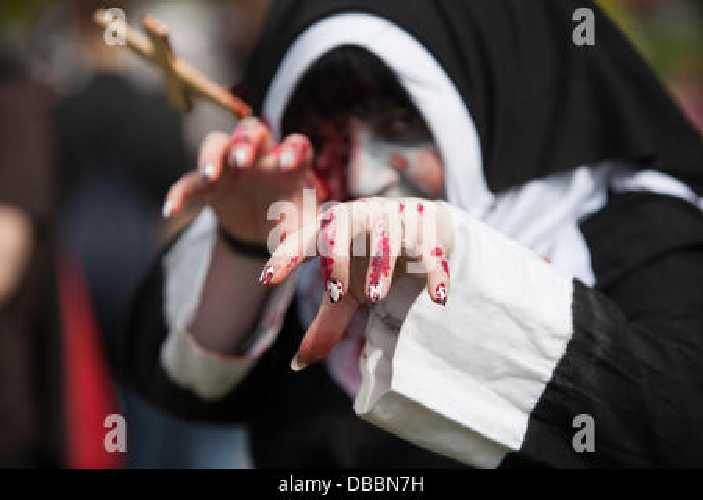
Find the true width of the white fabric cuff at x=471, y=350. 0.14 meters.
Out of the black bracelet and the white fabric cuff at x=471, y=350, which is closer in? The white fabric cuff.
